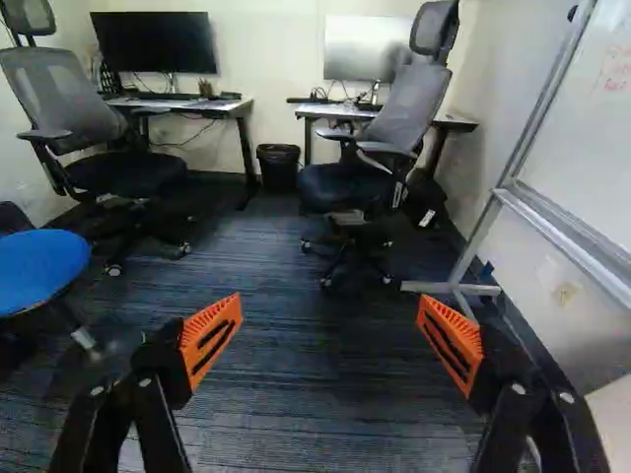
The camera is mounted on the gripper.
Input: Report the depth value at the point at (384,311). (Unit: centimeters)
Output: 122.8 centimeters.
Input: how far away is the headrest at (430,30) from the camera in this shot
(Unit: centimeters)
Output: 89.6 centimeters.
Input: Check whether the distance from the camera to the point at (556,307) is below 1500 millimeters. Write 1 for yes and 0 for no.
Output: 1
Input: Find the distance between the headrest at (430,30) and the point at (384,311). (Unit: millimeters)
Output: 1238 millimeters.
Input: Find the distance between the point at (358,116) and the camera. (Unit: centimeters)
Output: 159.8 centimeters.
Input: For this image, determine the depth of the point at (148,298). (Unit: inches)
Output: 48.0 inches.
